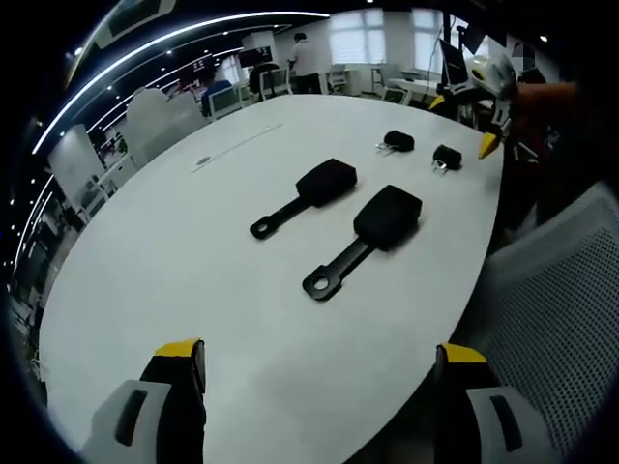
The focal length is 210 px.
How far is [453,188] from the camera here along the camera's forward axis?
25.9 centimetres

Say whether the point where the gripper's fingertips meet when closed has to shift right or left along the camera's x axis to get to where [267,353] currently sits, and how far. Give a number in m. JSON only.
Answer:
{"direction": "left", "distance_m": 0.047}

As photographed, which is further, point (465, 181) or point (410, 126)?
point (410, 126)

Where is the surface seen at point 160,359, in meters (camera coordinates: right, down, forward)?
(-0.074, 0.053, 0.063)

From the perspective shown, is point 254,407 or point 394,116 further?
point 394,116

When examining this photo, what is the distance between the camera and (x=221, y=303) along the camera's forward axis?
188 millimetres

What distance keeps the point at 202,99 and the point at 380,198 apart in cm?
249.8

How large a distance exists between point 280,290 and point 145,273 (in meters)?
0.222

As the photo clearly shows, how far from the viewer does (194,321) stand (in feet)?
0.579

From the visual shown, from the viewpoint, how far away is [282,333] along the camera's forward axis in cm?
16.5

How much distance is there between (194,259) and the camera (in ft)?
0.744

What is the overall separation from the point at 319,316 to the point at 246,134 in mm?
514

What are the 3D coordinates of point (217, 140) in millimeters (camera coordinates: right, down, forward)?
(-299, -310, 495)

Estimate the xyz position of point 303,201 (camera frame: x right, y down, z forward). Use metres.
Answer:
(-0.019, -0.056, 0.258)

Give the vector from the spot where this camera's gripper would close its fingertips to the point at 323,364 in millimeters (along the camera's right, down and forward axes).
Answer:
(1, 38, 30)

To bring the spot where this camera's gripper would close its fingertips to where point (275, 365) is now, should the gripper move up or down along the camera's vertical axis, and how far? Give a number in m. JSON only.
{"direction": "down", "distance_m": 0.042}

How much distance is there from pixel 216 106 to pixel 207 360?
2390 millimetres

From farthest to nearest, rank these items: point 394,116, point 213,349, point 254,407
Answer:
point 394,116 > point 213,349 > point 254,407

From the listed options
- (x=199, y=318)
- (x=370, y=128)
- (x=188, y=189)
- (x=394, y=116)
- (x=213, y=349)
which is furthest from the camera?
(x=394, y=116)

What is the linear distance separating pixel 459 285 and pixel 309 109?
2.158ft

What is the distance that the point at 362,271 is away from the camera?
0.195 meters

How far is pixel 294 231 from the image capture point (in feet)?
0.771

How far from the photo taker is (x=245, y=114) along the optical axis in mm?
663

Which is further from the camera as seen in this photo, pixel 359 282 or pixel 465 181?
pixel 465 181

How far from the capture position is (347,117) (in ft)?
1.574

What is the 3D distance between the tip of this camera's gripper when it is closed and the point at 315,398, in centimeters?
6.3

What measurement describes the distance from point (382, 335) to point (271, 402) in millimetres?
109
